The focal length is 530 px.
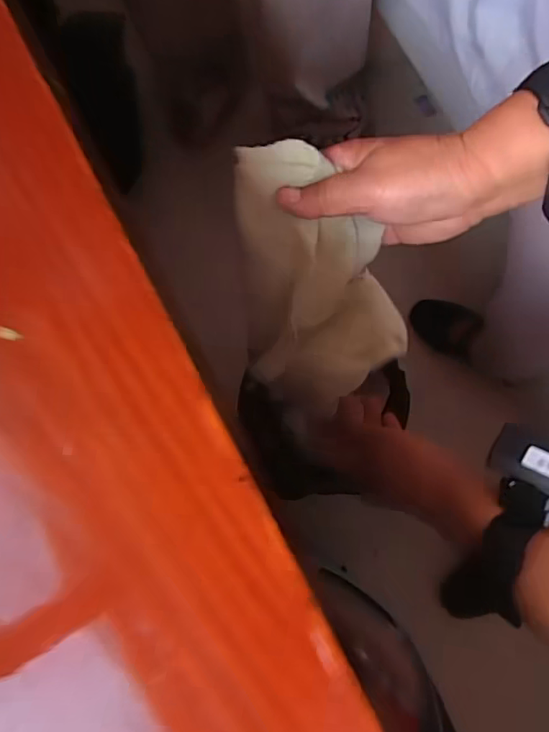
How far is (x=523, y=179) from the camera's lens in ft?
0.925

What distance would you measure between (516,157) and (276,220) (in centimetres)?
14.2

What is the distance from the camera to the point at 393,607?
93.6 cm

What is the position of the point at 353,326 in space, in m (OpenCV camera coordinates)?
(0.058, -0.029, 0.387)

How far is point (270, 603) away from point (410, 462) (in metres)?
0.224

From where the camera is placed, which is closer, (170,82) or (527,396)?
(527,396)

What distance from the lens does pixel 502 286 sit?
0.728 meters

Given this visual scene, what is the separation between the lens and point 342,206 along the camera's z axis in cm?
30.7

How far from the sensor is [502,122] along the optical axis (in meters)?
0.275

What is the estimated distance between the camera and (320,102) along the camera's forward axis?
842 millimetres

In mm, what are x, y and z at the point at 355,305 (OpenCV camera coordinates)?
(60, -45, 391)

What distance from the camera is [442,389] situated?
2.554 ft

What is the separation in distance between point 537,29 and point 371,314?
1.272 ft

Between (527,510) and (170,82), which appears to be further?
(170,82)

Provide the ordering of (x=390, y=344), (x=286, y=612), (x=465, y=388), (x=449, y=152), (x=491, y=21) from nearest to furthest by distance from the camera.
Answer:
(x=286, y=612)
(x=449, y=152)
(x=390, y=344)
(x=491, y=21)
(x=465, y=388)

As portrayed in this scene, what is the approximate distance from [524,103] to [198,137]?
830mm

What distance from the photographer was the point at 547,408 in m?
0.741

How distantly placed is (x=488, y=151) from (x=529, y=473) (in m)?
0.180

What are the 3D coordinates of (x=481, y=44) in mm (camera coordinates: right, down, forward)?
(253, -393, 623)

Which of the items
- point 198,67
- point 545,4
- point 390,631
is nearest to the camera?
point 545,4

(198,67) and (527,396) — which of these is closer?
(527,396)

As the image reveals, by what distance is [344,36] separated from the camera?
72.2cm

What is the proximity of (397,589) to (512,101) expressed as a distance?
34.12 inches
